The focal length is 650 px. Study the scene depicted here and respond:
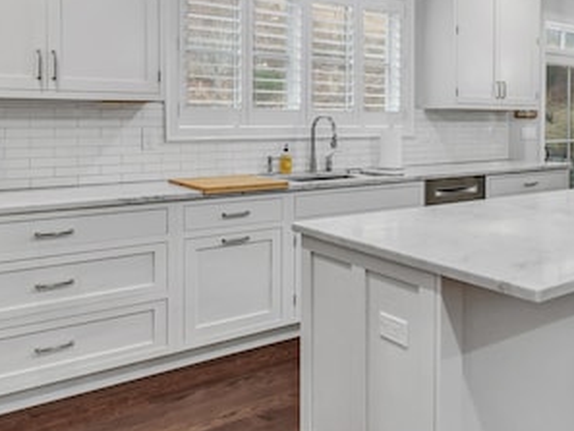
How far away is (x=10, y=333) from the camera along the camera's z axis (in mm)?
2924

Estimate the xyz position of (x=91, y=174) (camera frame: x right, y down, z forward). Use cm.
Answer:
(-99, -22, 358)

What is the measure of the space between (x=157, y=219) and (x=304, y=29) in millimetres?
1670

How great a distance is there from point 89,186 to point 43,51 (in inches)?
29.9

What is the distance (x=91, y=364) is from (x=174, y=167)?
118 cm

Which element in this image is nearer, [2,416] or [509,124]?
[2,416]

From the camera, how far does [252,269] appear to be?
3.45 m

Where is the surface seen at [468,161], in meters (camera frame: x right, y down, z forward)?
(1.46, -0.43, 5.00)

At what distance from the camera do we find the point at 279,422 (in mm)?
2761

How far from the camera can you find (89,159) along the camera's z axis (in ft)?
11.7

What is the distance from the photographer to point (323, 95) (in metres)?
4.22

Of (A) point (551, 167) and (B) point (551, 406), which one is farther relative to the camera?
(A) point (551, 167)

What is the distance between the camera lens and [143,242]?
10.3 ft

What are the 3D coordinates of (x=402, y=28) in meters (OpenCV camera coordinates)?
(0.84, -1.36, 4.51)

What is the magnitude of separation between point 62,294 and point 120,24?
1272 millimetres

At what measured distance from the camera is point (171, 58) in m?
3.69

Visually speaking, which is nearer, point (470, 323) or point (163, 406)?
point (470, 323)

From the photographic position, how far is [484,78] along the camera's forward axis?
4.55 meters

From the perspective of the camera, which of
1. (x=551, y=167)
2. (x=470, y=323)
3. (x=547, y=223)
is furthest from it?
(x=551, y=167)

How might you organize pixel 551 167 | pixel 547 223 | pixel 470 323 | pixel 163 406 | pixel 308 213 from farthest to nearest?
pixel 551 167
pixel 308 213
pixel 163 406
pixel 547 223
pixel 470 323

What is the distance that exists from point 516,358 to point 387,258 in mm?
488

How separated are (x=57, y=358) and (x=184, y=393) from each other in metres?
0.56

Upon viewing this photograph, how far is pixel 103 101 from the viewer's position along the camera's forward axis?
11.4ft
